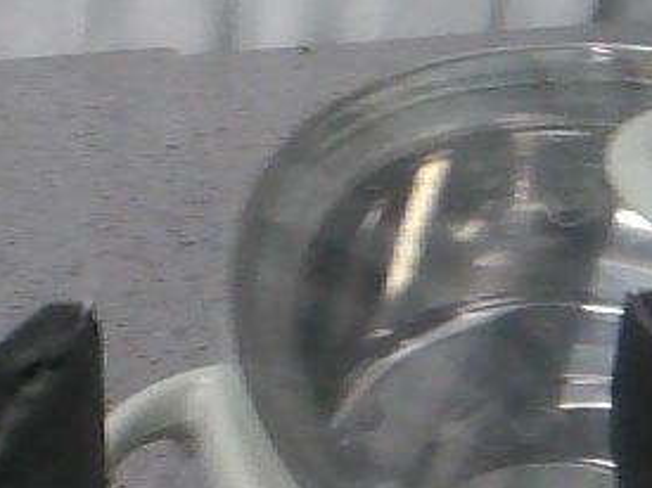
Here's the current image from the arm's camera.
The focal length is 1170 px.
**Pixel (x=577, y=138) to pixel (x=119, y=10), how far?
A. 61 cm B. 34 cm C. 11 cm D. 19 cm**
B

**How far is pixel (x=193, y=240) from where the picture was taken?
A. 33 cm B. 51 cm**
B

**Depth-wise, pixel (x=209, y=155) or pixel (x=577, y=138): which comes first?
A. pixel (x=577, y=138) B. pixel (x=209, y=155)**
A

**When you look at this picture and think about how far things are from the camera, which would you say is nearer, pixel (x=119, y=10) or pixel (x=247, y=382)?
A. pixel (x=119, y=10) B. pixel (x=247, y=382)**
B

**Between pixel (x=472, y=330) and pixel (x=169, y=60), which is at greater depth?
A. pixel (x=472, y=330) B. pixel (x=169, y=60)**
B

